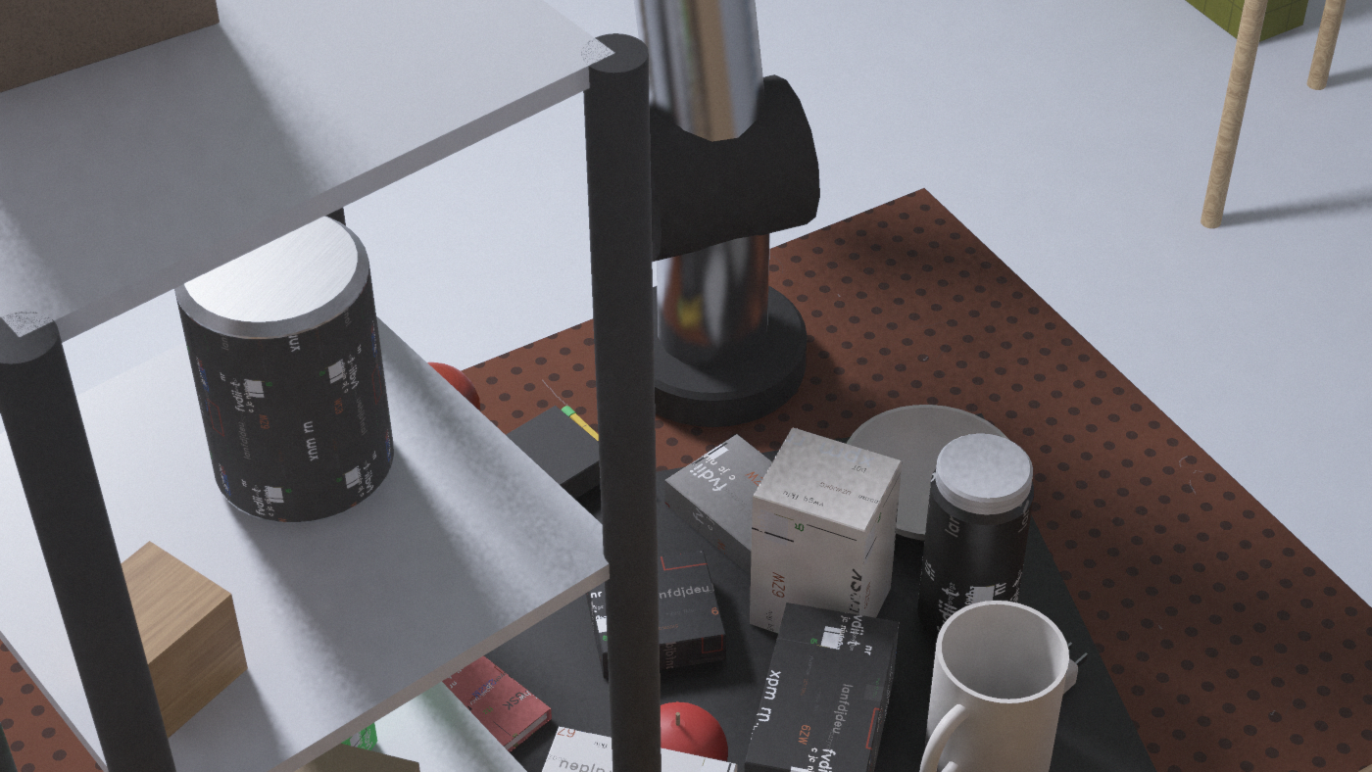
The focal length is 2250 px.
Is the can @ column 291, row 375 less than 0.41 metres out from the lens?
nope
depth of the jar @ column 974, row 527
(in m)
1.40
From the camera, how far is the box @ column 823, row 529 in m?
1.41
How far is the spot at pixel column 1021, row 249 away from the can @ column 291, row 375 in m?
2.31
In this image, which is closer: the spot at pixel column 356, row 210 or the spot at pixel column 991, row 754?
spot at pixel column 991, row 754
